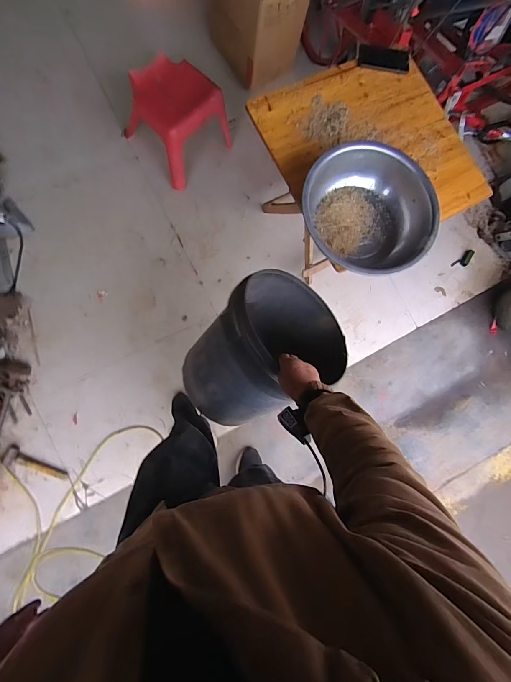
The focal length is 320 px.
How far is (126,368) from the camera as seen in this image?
125.6 cm

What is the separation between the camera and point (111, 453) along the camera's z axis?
120.5 centimetres

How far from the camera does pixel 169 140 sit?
1158 millimetres

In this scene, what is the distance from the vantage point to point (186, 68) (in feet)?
3.66

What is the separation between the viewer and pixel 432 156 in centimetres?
94.1

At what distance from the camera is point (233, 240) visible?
1.36 metres

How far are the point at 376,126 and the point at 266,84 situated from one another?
2.236ft

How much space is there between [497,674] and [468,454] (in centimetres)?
146.1

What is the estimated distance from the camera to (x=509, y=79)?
1.49m

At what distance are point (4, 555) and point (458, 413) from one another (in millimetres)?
1795

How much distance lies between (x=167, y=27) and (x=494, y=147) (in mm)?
1581

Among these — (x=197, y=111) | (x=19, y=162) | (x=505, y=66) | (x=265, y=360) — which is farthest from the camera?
(x=505, y=66)

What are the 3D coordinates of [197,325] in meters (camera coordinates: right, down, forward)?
(-0.240, -0.065, 1.325)

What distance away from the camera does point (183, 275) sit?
4.344 feet

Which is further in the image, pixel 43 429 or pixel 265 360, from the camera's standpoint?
pixel 43 429

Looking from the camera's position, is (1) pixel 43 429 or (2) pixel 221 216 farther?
(2) pixel 221 216

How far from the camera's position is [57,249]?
125.6 centimetres

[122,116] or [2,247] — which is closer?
[2,247]

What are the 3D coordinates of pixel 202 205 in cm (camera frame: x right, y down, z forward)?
(-22.7, -57.5, 136.1)

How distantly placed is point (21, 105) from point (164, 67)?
0.69 metres

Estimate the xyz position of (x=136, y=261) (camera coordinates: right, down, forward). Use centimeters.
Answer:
(-47.8, -32.0, 129.1)

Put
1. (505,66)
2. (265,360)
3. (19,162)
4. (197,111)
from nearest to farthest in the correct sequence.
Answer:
(265,360), (197,111), (19,162), (505,66)

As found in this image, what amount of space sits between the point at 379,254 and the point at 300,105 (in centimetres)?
48.9
